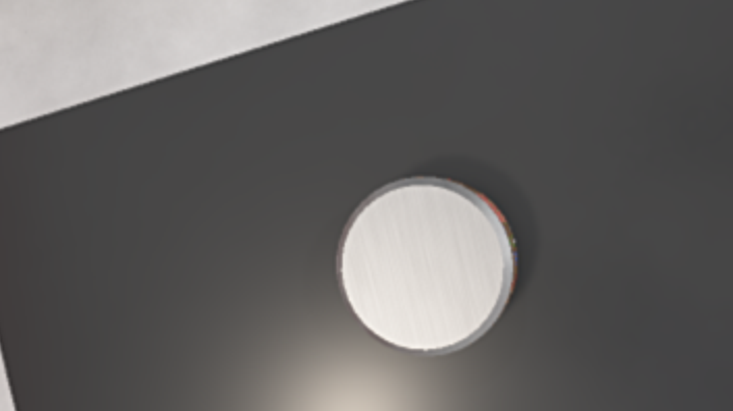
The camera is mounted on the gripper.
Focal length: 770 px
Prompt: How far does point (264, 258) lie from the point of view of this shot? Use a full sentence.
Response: Point (264, 258) is at a depth of 415 mm.

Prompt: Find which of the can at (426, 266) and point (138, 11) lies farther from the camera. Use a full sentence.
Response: Between the can at (426, 266) and point (138, 11), the one lying at greater depth is point (138, 11).

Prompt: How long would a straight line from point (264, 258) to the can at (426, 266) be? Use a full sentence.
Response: A straight line from point (264, 258) to the can at (426, 266) would be 101 mm long.

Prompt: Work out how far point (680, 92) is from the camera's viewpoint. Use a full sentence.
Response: By my estimate, point (680, 92) is 357 mm from the camera.

